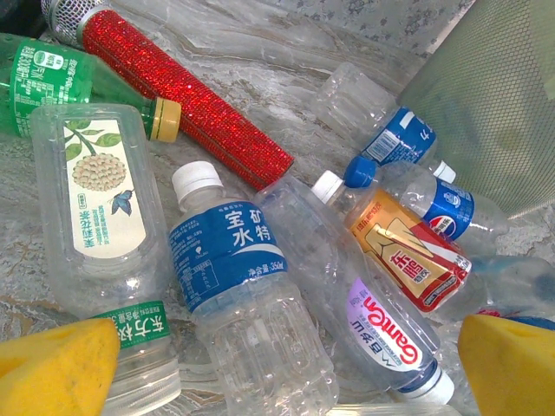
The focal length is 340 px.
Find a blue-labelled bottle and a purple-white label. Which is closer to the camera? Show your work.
Blue-labelled bottle: at (257, 331), depth ≈ 17.4 cm
Purple-white label: at (382, 338), depth ≈ 20.9 cm
Compare the depths: 17.4 < 20.9
Closer to the camera: blue-labelled bottle
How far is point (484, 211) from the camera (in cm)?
30.7
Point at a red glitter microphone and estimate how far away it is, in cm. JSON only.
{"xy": [85, 23], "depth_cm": 24.9}
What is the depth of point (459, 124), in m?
0.331
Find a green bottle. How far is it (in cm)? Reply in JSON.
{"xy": [41, 74], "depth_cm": 18.8}
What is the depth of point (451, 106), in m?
0.334
